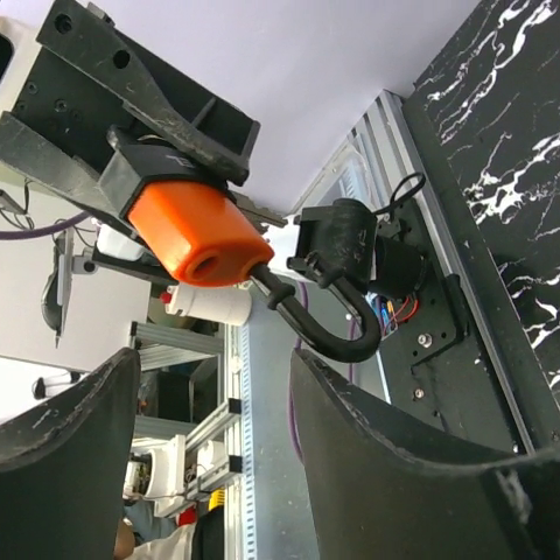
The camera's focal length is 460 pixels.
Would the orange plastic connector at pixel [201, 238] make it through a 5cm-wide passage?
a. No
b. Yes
b
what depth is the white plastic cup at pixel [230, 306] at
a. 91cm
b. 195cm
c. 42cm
a
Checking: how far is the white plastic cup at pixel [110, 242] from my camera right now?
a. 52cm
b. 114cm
a
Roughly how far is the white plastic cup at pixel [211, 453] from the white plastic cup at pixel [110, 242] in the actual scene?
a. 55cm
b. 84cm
a
